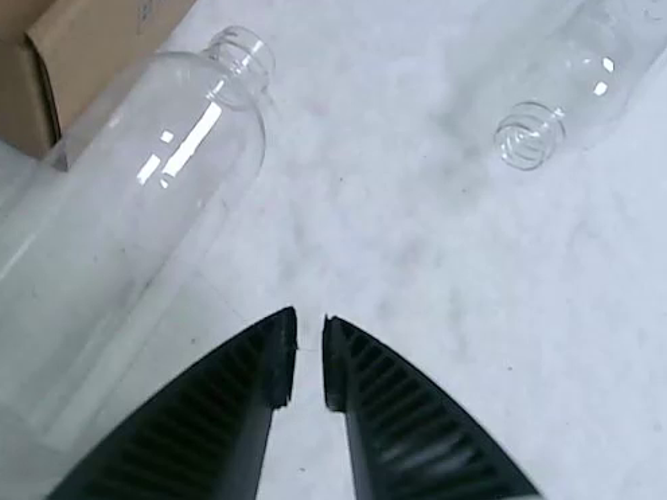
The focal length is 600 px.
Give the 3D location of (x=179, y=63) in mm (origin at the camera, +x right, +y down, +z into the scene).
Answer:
(-49, -59, 196)

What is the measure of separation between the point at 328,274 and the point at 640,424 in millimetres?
116

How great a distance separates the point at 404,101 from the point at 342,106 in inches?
0.96

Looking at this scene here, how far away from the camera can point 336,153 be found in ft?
0.660

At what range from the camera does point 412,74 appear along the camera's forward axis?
0.735 ft

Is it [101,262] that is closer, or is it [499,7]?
[101,262]

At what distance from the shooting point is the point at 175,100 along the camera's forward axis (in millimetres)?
191

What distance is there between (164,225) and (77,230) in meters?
0.023

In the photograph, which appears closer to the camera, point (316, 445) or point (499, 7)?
point (316, 445)

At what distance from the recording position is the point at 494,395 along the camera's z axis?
7.35 inches

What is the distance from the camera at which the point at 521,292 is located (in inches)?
8.03

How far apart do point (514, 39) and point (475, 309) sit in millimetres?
119

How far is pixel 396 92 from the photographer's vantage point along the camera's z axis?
0.219m

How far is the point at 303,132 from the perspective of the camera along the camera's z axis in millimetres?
200

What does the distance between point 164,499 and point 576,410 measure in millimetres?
151

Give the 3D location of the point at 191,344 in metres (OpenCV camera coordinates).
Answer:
(-0.039, 0.026, 0.165)

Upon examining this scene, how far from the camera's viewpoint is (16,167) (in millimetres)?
167

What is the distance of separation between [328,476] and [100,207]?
0.097 meters

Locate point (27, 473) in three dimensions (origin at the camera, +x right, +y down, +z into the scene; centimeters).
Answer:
(-7.2, 5.3, 14.3)

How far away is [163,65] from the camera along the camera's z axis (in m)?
0.194
